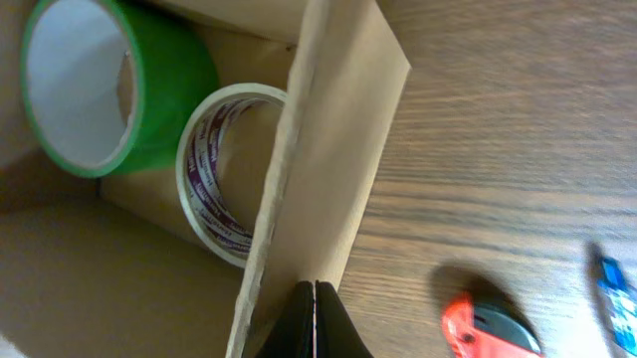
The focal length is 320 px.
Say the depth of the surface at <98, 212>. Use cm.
About 21.5 cm
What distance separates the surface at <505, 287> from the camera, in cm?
About 14.3 cm
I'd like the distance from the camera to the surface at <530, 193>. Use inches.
About 5.3 in
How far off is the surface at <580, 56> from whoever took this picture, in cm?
About 12.2 cm
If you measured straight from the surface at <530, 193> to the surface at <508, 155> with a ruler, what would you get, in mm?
About 18 mm
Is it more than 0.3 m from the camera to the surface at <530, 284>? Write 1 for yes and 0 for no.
0
